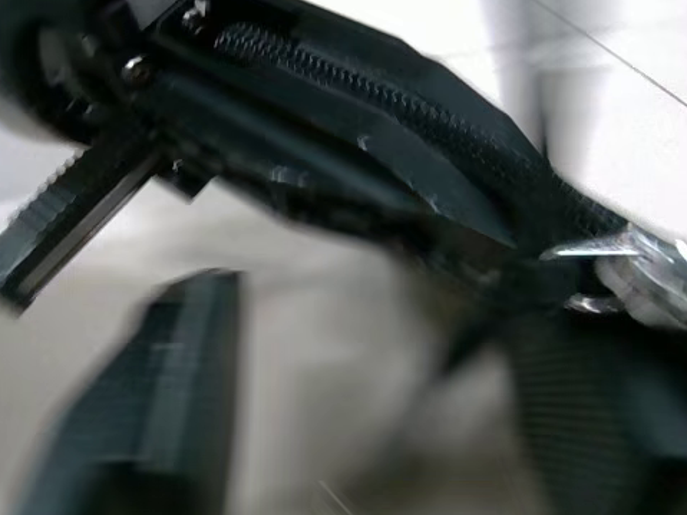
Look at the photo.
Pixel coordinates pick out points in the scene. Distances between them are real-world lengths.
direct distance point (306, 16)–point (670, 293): 7 cm.
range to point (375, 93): 9 cm.
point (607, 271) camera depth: 7 cm.
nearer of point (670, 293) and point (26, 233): Point (670, 293).
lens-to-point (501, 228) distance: 8 cm.
